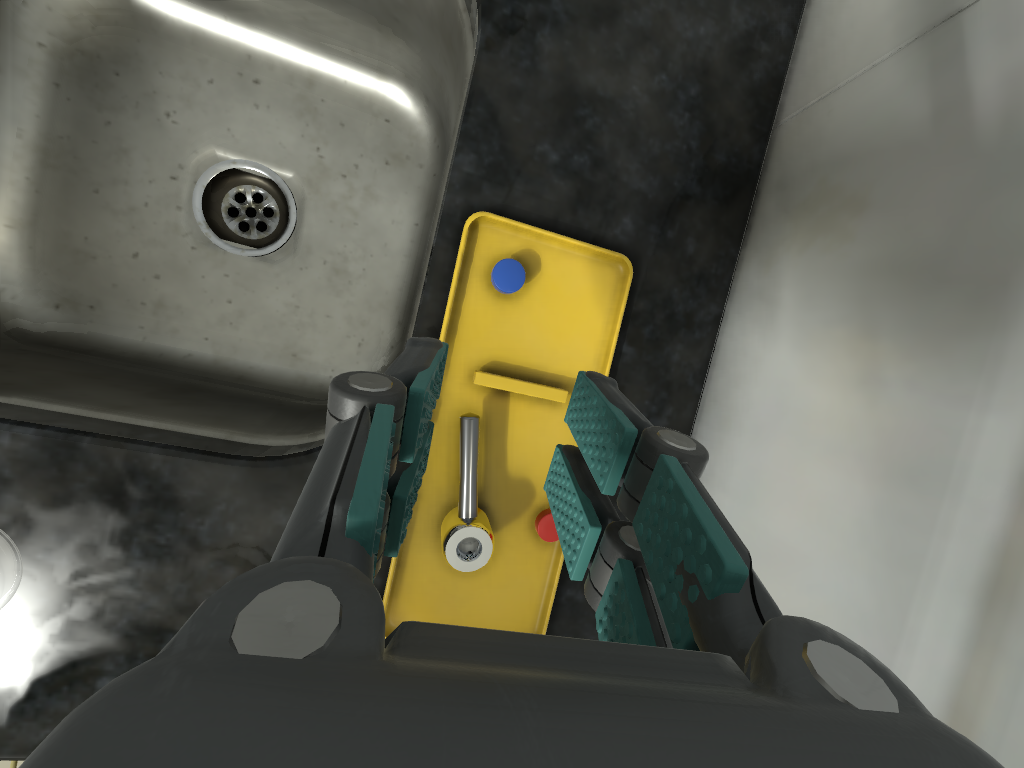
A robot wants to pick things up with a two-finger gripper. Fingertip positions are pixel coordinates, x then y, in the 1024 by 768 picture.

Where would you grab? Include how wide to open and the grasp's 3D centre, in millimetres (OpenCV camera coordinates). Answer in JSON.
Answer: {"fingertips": [[483, 252], [526, 305]], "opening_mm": 41, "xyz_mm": [-4, -64, 241]}

